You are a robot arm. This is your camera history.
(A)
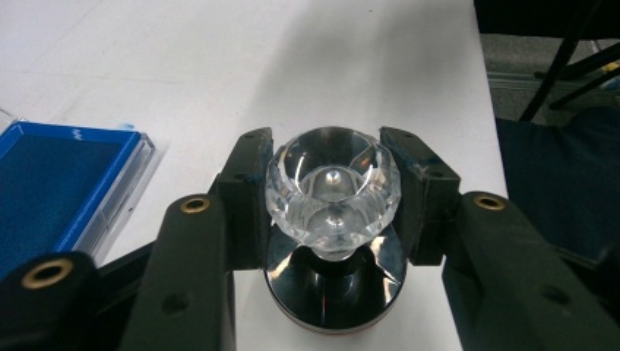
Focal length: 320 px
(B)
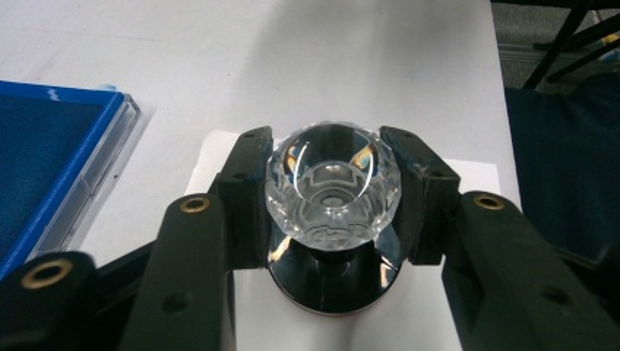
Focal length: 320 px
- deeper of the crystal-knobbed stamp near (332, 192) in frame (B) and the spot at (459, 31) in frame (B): the spot at (459, 31) in frame (B)
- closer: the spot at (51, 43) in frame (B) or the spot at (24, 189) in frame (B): the spot at (24, 189) in frame (B)
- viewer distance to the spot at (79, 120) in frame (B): 159 millimetres
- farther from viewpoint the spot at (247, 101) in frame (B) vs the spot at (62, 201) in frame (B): the spot at (247, 101) in frame (B)
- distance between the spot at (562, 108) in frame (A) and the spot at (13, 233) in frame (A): 1402 millimetres
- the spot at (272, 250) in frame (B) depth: 105 millimetres
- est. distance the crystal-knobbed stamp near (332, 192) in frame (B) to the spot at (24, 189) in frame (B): 143 millimetres
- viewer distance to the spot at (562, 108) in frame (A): 1087 millimetres
